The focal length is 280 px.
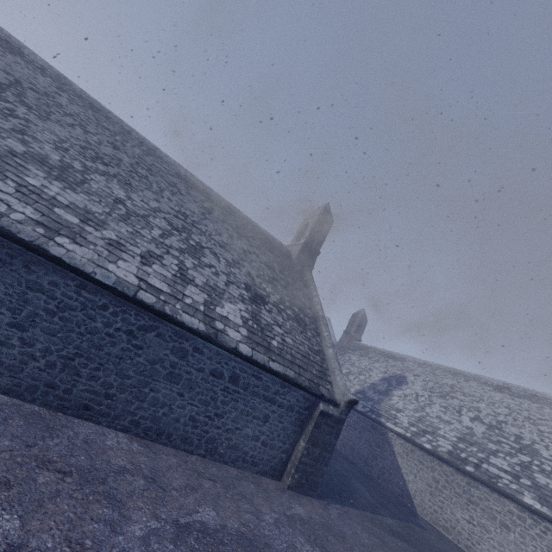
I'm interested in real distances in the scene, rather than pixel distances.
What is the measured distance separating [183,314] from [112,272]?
1.95 m

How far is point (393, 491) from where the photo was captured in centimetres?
1471

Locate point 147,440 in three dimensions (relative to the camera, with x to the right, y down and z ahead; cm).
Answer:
(-318, 406, 682)

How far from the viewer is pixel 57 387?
19.7ft

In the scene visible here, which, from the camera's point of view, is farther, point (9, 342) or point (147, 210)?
point (147, 210)

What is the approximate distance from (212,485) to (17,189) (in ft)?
26.7

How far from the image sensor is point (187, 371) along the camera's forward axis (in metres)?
7.30

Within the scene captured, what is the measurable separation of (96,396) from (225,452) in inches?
148

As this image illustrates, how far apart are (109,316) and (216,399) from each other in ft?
11.7

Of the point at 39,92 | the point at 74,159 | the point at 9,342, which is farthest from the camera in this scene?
the point at 39,92

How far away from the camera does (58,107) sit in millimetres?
9727

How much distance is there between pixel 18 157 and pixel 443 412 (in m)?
22.5

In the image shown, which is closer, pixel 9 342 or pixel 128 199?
pixel 9 342

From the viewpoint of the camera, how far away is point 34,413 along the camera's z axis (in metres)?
5.54

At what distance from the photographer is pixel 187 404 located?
7293 millimetres

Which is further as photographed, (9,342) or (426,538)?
(426,538)

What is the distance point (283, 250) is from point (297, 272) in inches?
62.6

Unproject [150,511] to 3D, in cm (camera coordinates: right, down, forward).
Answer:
(-211, 397, 464)

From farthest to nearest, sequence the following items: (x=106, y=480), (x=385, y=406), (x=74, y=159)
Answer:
(x=385, y=406)
(x=74, y=159)
(x=106, y=480)

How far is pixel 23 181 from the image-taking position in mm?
6559

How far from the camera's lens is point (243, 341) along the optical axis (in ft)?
27.0

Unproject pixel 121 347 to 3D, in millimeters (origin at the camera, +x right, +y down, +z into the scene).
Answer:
(-3696, 1699, 6590)

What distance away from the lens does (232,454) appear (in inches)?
309
